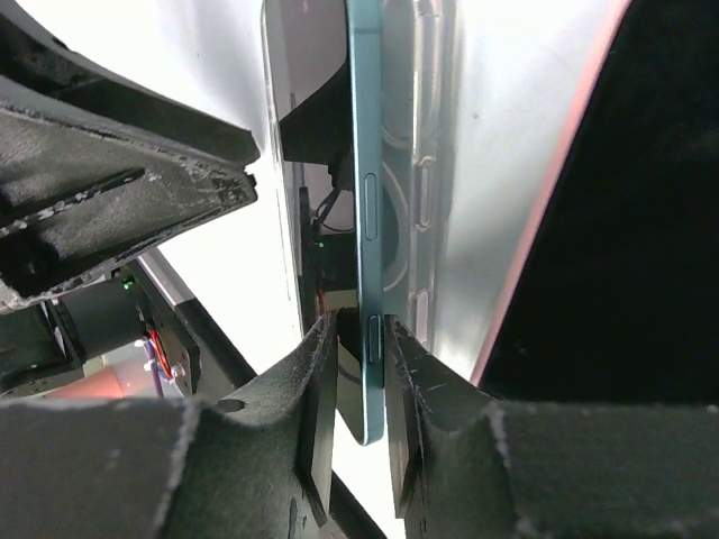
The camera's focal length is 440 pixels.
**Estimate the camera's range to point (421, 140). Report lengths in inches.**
approx. 5.1 inches

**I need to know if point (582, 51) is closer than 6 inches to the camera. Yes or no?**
yes

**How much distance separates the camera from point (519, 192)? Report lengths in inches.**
approx. 4.4 inches

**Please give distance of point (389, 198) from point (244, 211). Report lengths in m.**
approx. 0.106 meters

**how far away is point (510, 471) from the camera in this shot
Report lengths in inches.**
approx. 1.3 inches

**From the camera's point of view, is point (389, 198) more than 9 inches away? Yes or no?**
no

